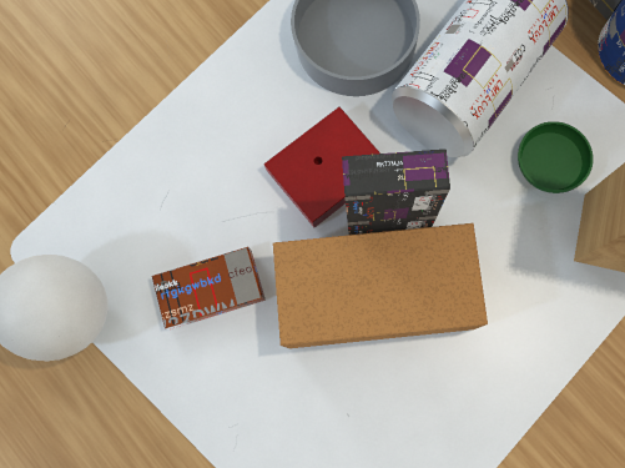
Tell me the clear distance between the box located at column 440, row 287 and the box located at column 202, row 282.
around 1.4 cm
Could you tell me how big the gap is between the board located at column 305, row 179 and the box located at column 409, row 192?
around 0.6 cm
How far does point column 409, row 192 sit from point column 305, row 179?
around 11.7 cm
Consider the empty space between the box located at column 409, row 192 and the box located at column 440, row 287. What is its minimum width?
around 0.4 cm
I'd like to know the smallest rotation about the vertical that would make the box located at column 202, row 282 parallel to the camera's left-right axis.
around 16°
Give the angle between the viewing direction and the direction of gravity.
around 15°
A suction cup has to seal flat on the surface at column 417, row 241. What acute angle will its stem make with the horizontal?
around 90°
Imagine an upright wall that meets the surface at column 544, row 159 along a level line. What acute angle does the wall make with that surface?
around 90°
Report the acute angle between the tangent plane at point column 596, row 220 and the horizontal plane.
around 90°
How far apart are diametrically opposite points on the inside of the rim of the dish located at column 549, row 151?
around 4.9 cm
